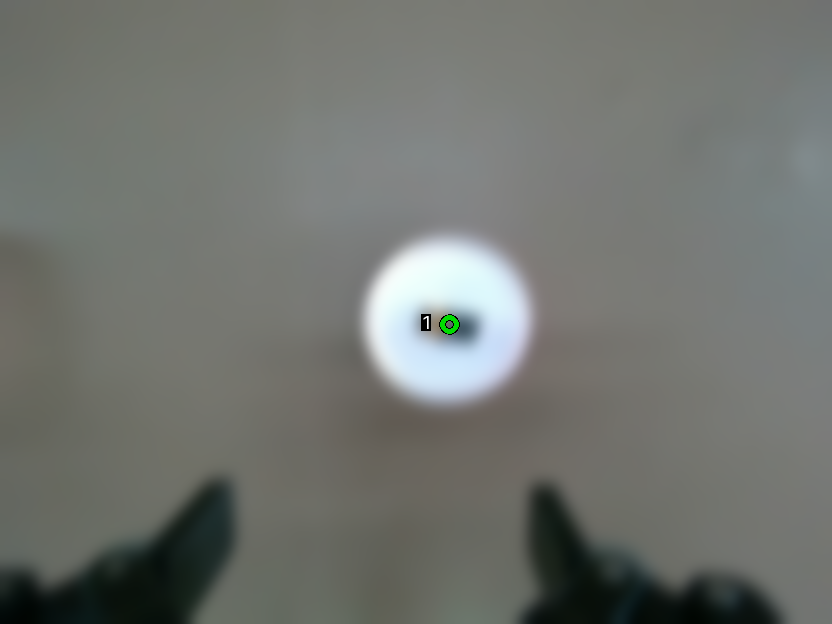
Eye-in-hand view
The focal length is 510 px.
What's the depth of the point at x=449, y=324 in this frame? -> 55.2 cm.
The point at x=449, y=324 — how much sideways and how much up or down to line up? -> Right 4.7 cm and up 0.3 cm.
